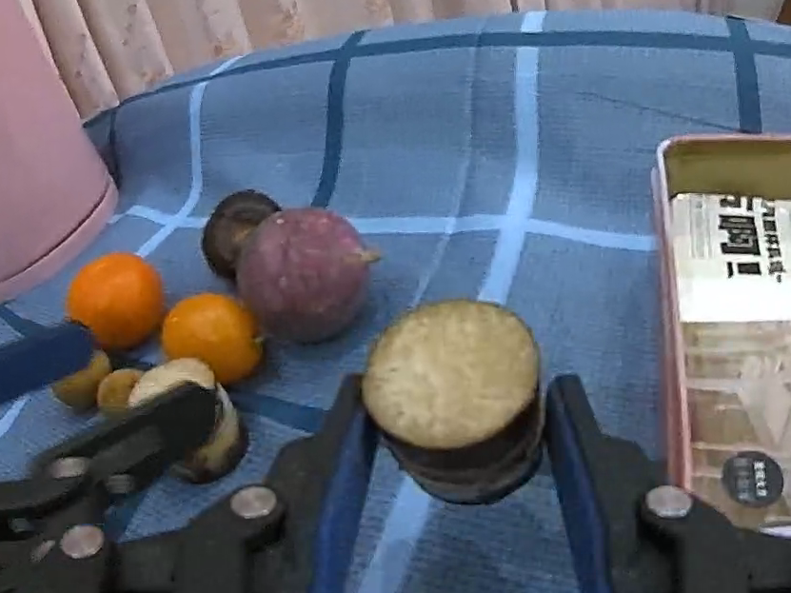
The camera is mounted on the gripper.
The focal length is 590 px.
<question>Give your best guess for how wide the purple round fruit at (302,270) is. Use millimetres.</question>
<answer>47</answer>
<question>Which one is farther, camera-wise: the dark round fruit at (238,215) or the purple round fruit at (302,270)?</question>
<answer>dark round fruit</answer>
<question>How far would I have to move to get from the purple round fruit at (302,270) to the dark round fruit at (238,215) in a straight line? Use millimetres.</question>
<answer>74</answer>
